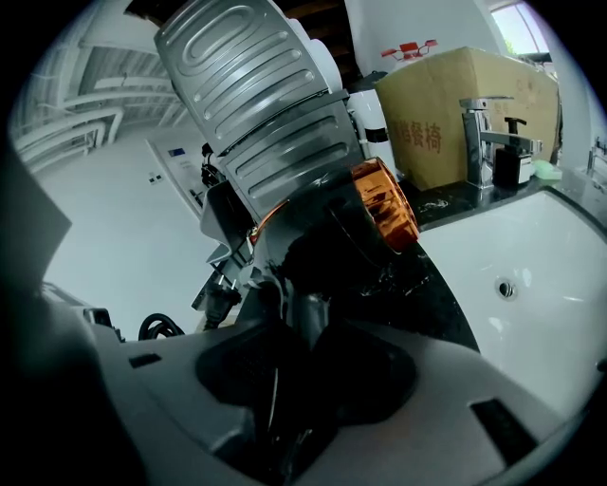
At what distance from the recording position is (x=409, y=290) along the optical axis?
127 mm

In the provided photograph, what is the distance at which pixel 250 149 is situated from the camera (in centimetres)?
43.2

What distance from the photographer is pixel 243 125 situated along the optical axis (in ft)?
1.240

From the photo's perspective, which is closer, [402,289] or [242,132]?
[402,289]

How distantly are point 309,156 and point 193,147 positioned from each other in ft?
8.268

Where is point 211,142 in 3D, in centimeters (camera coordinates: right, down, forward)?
(-36.1, -38.4, 41.4)

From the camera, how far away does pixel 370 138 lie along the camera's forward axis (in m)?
0.859

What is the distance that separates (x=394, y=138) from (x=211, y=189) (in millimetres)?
984

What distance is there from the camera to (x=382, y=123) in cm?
75.8

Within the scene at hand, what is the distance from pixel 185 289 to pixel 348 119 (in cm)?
202.0

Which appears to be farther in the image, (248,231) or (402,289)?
(248,231)

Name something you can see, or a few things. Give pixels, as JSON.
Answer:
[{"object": "hair dryer", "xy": [368, 214]}, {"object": "black pump bottle", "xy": [513, 151]}]

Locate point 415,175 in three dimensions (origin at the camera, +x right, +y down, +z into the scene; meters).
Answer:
(0.448, -0.288, 0.476)

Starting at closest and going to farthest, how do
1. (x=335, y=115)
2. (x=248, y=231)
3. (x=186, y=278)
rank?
(x=335, y=115), (x=248, y=231), (x=186, y=278)

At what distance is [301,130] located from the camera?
0.388 metres

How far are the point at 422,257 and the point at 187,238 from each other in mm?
2104

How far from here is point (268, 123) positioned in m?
0.377

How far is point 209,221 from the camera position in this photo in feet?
2.352
